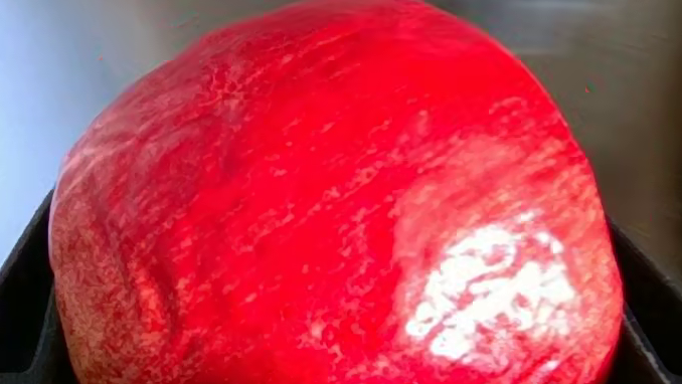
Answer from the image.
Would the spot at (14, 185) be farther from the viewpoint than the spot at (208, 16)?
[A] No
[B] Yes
[A]
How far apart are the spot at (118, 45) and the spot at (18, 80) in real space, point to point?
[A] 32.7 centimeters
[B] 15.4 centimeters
[B]
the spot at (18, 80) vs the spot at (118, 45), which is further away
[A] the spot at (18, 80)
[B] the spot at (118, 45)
[B]
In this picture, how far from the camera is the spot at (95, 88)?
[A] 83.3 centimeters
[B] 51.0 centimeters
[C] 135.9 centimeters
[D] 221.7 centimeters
[A]
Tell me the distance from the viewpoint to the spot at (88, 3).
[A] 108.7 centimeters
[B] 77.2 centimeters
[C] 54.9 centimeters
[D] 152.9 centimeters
[B]
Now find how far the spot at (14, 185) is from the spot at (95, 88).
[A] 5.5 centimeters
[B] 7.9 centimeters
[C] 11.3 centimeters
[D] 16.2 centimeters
[D]
